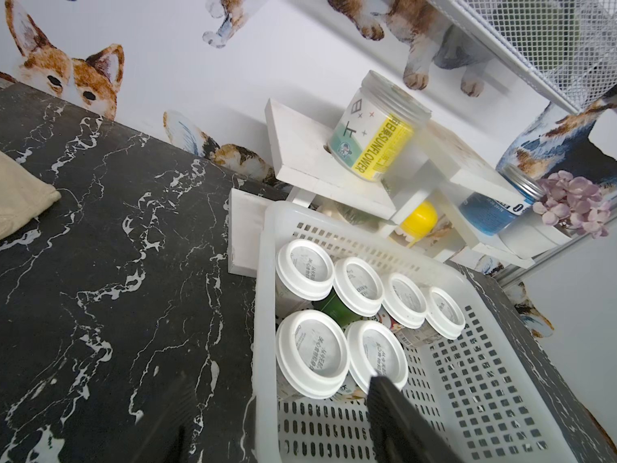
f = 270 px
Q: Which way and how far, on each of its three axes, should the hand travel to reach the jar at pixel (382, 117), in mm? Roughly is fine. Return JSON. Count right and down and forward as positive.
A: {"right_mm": 103, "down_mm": -65, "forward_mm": 242}
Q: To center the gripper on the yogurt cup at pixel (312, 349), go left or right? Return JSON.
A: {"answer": "right"}
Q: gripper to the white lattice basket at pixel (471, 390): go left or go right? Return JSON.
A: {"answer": "right"}
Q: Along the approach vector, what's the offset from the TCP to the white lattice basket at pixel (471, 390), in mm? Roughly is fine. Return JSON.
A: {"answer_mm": 171}
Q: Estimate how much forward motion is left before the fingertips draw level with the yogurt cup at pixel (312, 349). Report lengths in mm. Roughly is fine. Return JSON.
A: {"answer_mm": 109}
